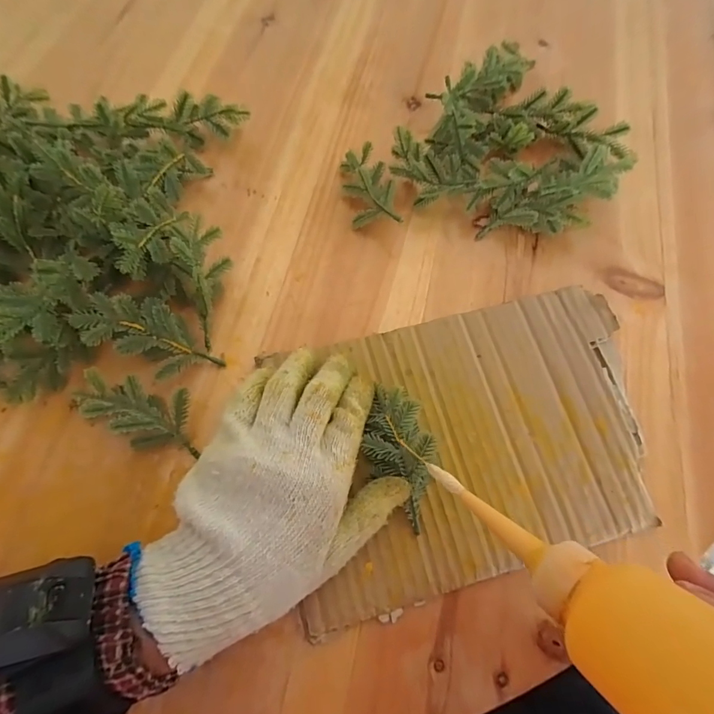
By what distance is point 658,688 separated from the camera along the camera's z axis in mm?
125

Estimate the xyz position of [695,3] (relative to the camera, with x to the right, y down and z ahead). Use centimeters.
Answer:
(39.8, -41.4, 49.3)

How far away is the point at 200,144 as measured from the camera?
1.207 feet

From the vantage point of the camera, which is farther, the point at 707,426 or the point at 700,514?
the point at 707,426

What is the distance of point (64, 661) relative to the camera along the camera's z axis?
0.584 feet

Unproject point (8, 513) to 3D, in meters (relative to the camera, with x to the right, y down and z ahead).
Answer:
(-0.213, 0.096, 0.256)

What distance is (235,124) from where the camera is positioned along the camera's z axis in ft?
1.236

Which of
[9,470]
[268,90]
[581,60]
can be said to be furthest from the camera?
[581,60]

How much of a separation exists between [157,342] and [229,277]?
7.4cm

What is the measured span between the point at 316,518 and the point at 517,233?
0.278m

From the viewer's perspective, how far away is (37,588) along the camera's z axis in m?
0.156

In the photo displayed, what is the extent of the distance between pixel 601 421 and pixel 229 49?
0.483 metres

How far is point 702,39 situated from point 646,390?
17.67 inches

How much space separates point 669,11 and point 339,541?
0.676 metres

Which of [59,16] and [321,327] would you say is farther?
[59,16]

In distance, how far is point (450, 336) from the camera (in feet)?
0.998

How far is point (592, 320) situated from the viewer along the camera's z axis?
307 millimetres

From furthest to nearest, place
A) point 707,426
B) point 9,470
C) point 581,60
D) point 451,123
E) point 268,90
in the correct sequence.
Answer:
point 581,60 > point 268,90 > point 451,123 > point 707,426 > point 9,470

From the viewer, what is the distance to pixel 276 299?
318mm

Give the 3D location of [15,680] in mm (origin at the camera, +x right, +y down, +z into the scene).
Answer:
(-145, 138, 179)

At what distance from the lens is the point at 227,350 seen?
11.80 inches

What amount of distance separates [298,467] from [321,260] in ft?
0.582

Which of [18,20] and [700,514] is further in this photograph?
[18,20]
